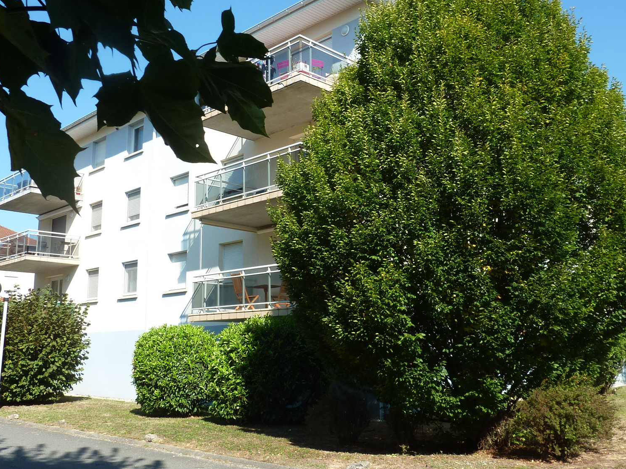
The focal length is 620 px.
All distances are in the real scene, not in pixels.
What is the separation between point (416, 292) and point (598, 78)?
16.5 ft

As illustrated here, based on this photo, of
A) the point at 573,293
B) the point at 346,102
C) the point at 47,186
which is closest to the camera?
the point at 47,186

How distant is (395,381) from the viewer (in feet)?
29.4

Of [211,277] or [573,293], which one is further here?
[211,277]

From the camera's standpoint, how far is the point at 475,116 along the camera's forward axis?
8981 mm

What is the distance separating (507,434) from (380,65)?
20.0 feet

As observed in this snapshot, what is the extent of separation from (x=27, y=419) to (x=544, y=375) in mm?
11897

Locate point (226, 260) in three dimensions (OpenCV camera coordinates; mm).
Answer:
(-2632, 767, 19004)

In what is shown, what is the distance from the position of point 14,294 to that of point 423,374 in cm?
1419

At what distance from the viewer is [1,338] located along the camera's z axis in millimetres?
16679

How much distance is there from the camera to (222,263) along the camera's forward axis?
1904 centimetres

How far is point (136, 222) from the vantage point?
73.7 ft

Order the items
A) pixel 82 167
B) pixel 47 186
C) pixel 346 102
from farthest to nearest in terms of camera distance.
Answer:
pixel 82 167 → pixel 346 102 → pixel 47 186

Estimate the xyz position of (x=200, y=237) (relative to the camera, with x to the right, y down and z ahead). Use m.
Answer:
(-3.56, 0.07, 19.85)

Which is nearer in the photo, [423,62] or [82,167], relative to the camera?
[423,62]

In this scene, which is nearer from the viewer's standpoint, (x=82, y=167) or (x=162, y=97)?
(x=162, y=97)

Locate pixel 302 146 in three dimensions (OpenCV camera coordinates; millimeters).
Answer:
(-188, -1593, 11166)

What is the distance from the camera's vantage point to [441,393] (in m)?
8.96

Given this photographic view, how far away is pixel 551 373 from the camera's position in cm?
901

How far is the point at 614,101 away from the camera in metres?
10.3

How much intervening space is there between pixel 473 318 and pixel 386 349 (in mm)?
1293

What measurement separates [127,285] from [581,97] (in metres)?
17.3

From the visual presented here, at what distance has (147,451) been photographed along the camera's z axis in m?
10.5
